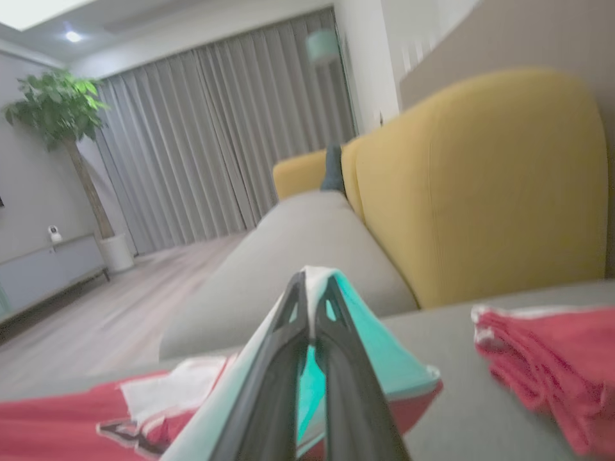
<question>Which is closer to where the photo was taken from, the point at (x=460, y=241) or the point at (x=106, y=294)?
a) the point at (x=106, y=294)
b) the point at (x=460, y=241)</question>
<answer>b</answer>
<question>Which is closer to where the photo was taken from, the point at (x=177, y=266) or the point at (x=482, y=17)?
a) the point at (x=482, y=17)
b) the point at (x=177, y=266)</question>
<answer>a</answer>
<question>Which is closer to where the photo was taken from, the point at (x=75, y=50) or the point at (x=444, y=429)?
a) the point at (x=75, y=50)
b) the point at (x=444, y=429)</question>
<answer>b</answer>
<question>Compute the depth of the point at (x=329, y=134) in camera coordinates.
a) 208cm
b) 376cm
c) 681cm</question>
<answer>b</answer>
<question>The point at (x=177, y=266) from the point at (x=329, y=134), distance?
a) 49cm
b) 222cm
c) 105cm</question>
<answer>b</answer>
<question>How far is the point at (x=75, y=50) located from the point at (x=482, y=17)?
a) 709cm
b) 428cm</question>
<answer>b</answer>
